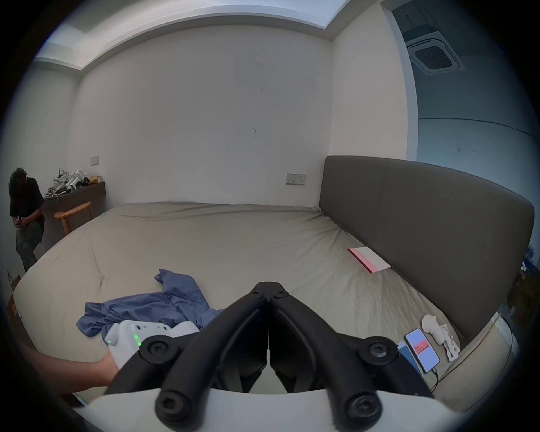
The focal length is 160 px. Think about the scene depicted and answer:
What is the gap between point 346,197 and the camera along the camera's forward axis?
39.87 inches

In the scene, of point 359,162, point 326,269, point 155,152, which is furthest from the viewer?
point 155,152

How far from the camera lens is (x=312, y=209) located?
4.626ft

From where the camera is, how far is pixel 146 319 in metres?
0.29

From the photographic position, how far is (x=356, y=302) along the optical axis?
439mm

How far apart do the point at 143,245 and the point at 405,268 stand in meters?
1.24

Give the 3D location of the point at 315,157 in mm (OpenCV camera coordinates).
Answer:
(408, -528, 1332)

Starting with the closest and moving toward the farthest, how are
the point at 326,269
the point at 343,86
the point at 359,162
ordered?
the point at 326,269 < the point at 359,162 < the point at 343,86

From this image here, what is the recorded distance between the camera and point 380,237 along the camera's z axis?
2.295 ft

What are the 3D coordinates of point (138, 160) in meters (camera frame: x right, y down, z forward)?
(-1.215, -0.519, 1.085)

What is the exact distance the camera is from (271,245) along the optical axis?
778mm

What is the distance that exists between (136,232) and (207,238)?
467 millimetres

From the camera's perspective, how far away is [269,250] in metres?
0.73

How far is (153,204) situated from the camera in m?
1.19

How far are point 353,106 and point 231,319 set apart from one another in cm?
137.6

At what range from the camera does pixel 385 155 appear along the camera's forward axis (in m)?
0.71

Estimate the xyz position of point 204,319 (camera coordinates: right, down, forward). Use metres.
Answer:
(-0.173, 0.273, 0.343)

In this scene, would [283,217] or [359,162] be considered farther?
[283,217]

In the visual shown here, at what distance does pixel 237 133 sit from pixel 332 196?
0.93 metres

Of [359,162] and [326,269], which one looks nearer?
[326,269]

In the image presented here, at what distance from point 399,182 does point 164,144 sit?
1.67 m

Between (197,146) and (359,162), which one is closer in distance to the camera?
(359,162)

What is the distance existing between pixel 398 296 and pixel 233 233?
0.85 meters
